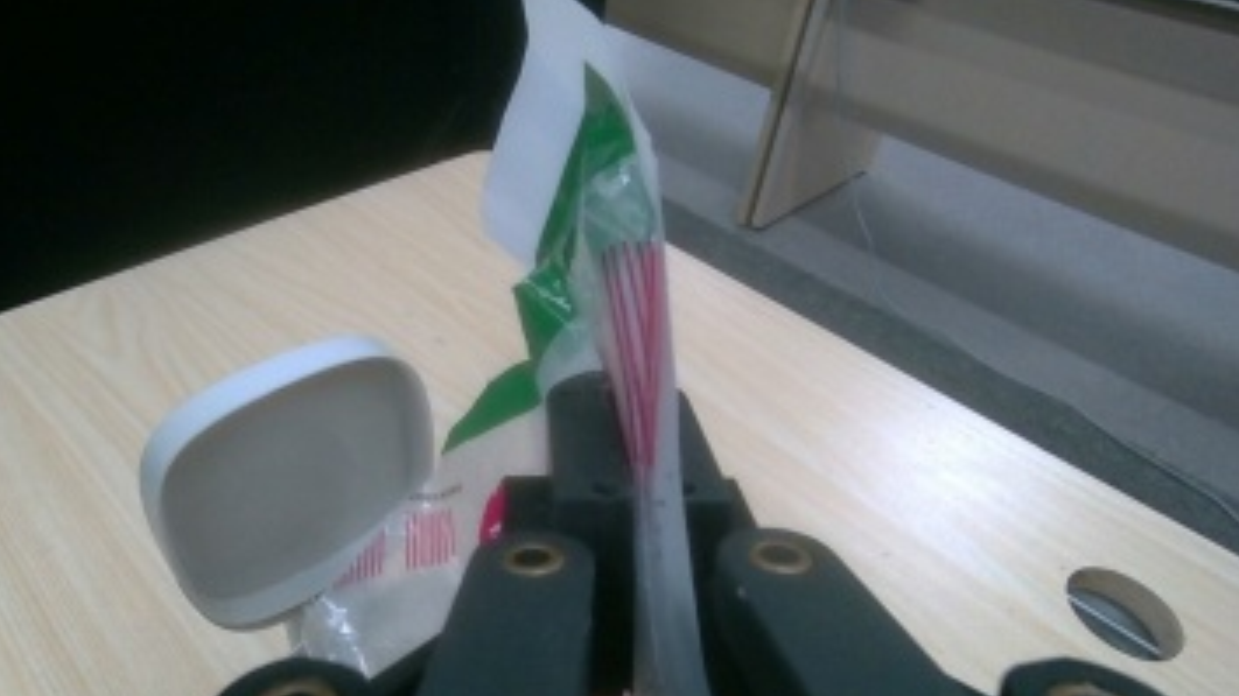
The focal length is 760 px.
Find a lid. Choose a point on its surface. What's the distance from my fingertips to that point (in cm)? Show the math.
Where the fingertips would meet: at (598, 426), depth ≈ 11.2 cm
Lid: at (288, 459), depth ≈ 18.9 cm
Ahead = object depth - fingertip depth = 18.9 - 11.2 = 7.7 cm
Right of the fingertips ≈ -7.1 cm
Down from the fingertips ≈ 1.3 cm
Distance = sqrt(ahead^2 + right^2 + down^2) = sqrt(7.7^2 + (-7.1)^2 + 1.3^2) = 10.6 cm
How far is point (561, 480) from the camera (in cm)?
8.2
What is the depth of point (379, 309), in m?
0.489
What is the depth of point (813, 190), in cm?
203.3
